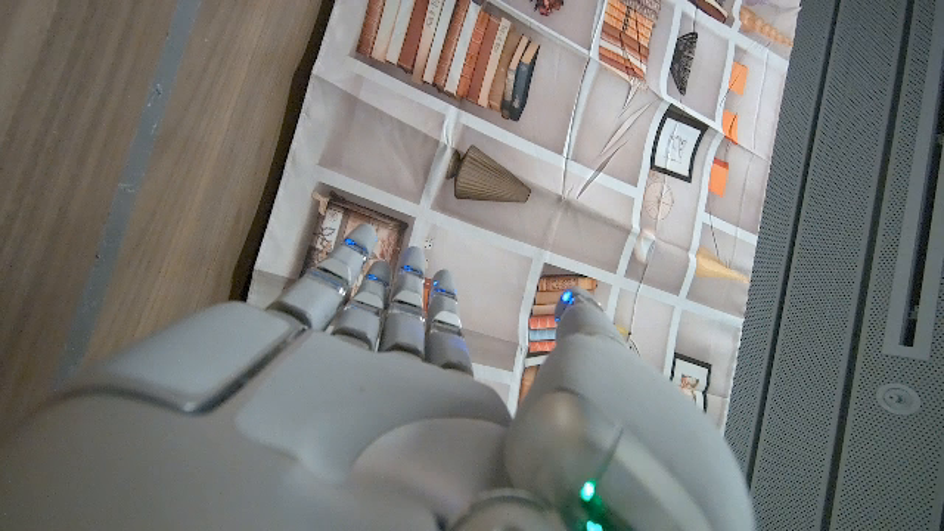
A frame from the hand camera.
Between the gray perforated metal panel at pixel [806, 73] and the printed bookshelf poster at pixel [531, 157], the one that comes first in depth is the printed bookshelf poster.
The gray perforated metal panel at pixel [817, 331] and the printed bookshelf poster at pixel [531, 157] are 113.3 cm apart.
